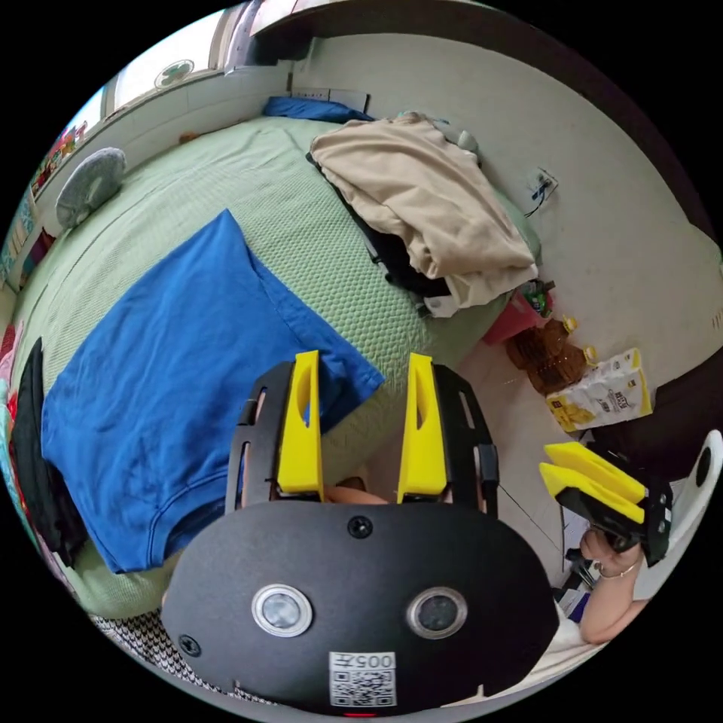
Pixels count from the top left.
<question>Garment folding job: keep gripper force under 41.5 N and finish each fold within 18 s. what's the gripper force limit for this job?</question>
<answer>Gripper force has to stay under 41.5 N.</answer>
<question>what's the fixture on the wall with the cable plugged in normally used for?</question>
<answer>Supplying electrical power</answer>
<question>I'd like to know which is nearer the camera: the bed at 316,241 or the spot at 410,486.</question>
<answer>the spot at 410,486</answer>
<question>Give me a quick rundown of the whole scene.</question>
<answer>A bedroom seen through a fisheye camera, with a bed under a light green textured cover. A blue shirt is spread out on it, with a pile of beige and black clothing further back and dark fabric at the left edge. A gripper with yellow fingers fills the foreground, a hand holds a second one at right, and bottles and a yellow-and-white bag sit on the floor by the wall.</answer>
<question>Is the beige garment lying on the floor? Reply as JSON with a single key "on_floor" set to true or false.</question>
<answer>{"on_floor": false}</answer>
